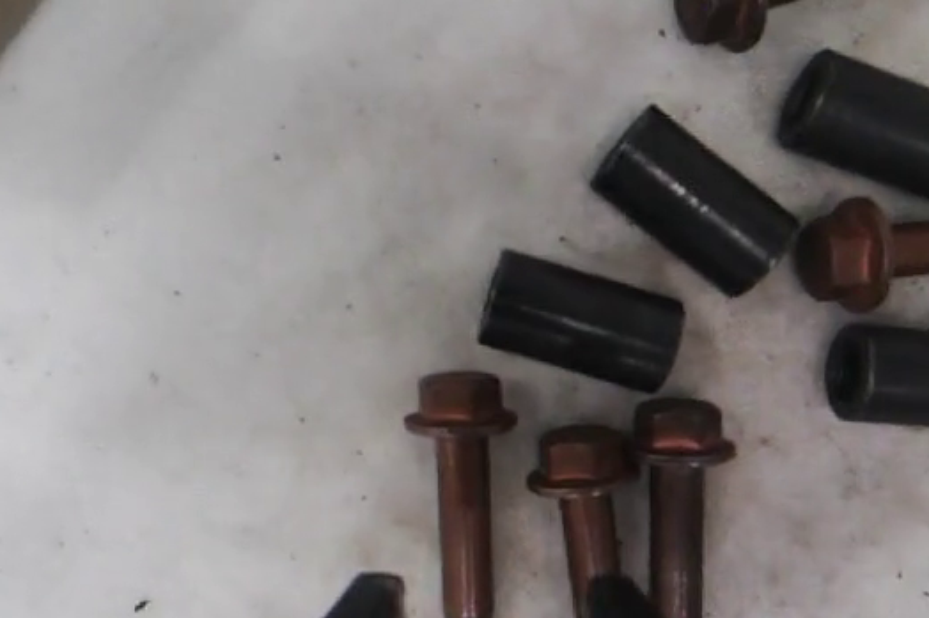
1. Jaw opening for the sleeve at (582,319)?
1.7 cm
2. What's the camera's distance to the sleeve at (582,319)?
15.0 cm
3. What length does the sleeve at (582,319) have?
3.4 cm
